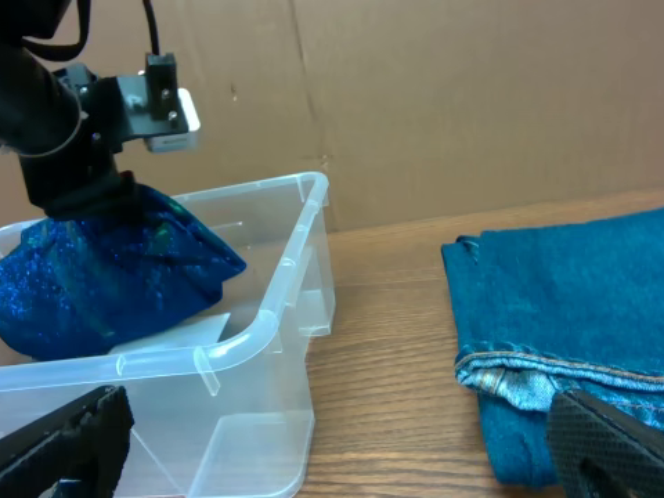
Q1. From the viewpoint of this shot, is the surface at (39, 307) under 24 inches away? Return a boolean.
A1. true

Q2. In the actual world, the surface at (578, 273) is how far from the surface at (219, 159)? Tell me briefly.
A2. Straight line: 18.7 inches.

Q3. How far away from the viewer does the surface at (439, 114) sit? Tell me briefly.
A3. Somewhere near 22.6 inches.

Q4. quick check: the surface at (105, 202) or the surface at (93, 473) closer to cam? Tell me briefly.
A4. Pretty sure it's the surface at (93, 473).

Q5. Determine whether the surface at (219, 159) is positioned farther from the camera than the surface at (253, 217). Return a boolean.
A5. true

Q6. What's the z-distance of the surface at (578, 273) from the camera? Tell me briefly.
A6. 13.7 inches.

